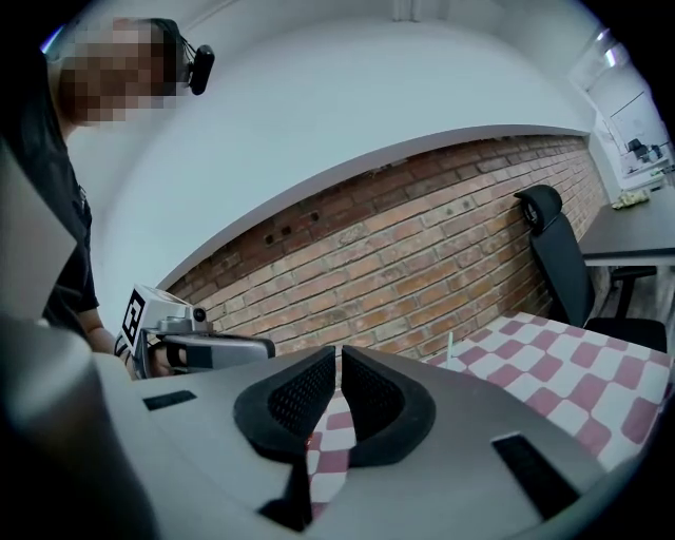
Question: How far from the camera would you say point (340,301) is, in centimetres? Digits only.
Answer: 53.7

Question: What's the camera's distance to point (469,206), in centimetres? Digits only.
Answer: 47.3

Question: What's the distance from my viewpoint to point (403,248), in centimetres? Digits only.
Answer: 50.9

Question: Depth estimate for point (282,338), please. [centimetres] Digits only.
Answer: 56.4

Question: Point (328,300) is less than 30 cm from camera, true? Write 1 for yes and 0 for no.
Answer: 0

Question: Depth reading at point (424,230), in centimetres? Digits only.
Answer: 50.0

Question: Tell me if point (469,162) is beyond 110 cm from the camera. Write 1 for yes and 0 for no.
Answer: 0

Question: How far do you reckon point (328,300) is from point (282,338), in centimetres? Digits only.
Answer: 24.0

